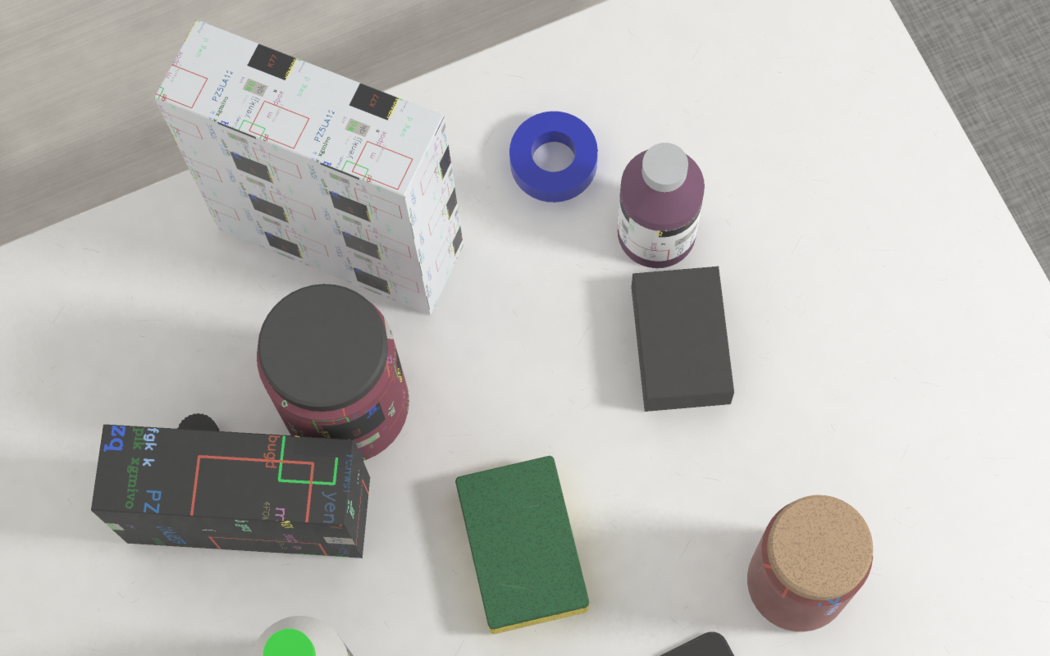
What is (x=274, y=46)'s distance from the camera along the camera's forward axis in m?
1.516

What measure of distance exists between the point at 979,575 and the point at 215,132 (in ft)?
1.922

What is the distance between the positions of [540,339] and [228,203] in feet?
0.781

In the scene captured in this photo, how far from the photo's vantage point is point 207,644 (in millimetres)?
1247

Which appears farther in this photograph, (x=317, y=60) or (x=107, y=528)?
(x=317, y=60)

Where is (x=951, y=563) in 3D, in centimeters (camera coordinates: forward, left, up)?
(125.3, -28.9, -16.0)

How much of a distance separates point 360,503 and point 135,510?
151 millimetres

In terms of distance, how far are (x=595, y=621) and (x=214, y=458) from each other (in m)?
0.279

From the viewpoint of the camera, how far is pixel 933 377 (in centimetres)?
129.5

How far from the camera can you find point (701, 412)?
1291 mm

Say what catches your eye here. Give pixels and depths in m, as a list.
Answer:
- box [316,165]: 1.121 m

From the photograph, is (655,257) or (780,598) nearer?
(780,598)

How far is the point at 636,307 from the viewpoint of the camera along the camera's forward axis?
128.5cm

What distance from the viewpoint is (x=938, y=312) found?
131.0 cm

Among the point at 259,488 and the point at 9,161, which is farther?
the point at 9,161

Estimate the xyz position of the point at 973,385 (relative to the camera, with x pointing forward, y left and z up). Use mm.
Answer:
(1292, -313, -40)

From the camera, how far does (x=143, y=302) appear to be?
4.348 ft

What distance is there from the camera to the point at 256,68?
1135 millimetres
